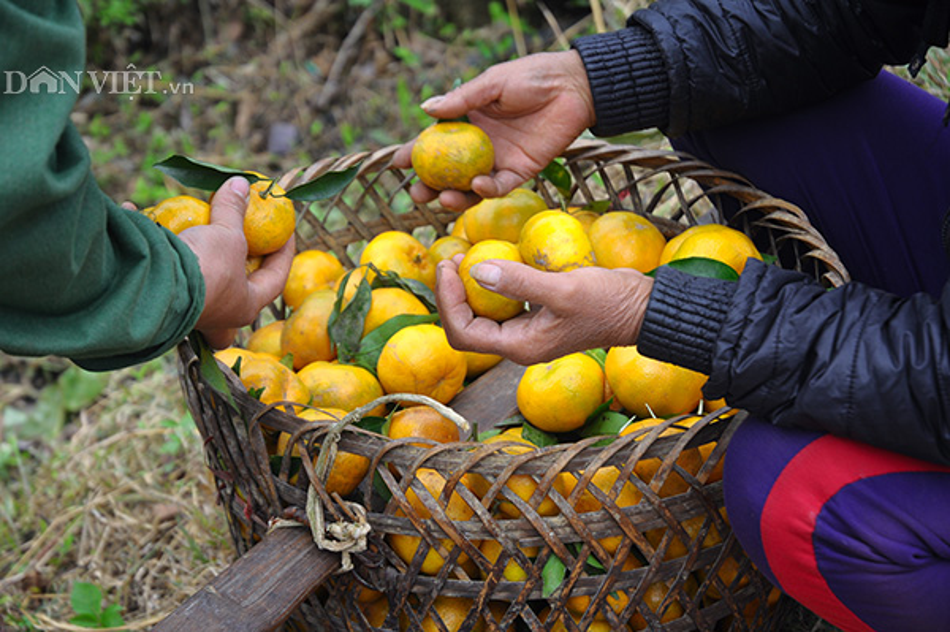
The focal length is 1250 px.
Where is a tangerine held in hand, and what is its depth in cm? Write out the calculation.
Pixel: (452, 156)
Edges: (412, 160), (493, 151)
Span in the image = √((493 - 412)² + (160 - 151)²) = 81 px
Real span ≈ 6.4 cm
Depth = focal length · real span / span in the image = 1250 · 6.4 / 81 = 98.8 cm
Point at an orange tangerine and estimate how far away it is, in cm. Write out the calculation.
Pixel: (711, 246)
Edges: (667, 243), (757, 249)
Span in the image = √((757 - 667)² + (249 - 243)²) = 90 px
Real span ≈ 6.6 cm
Depth = focal length · real span / span in the image = 1250 · 6.6 / 90 = 91.7 cm
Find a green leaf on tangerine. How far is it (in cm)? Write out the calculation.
Pixel: (201, 173)
Edges: (155, 167), (266, 178)
Span in the image = √((266 - 155)² + (178 - 167)²) = 112 px
Real span ≈ 7.6 cm
Depth = focal length · real span / span in the image = 1250 · 7.6 / 112 = 84.8 cm
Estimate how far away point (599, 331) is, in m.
0.78
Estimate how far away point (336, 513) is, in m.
0.79
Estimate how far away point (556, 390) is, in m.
0.85
